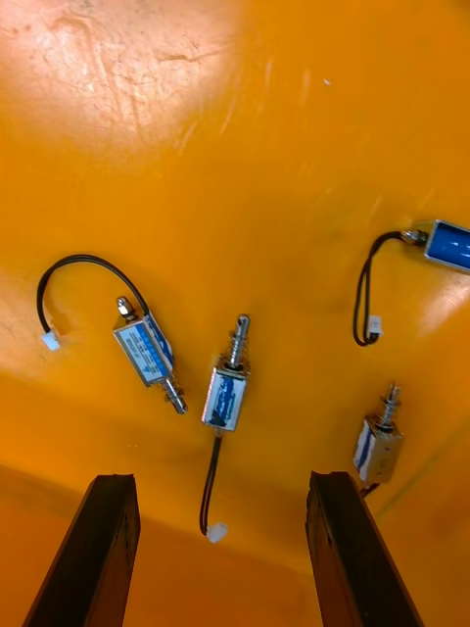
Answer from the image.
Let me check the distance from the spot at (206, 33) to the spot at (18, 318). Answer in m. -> 0.133m
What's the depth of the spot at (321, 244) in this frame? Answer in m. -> 0.158m
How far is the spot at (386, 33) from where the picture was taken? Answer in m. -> 0.133m
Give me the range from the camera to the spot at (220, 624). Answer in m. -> 0.185m
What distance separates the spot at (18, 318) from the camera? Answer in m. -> 0.164m
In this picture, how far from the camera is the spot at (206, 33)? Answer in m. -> 0.130m
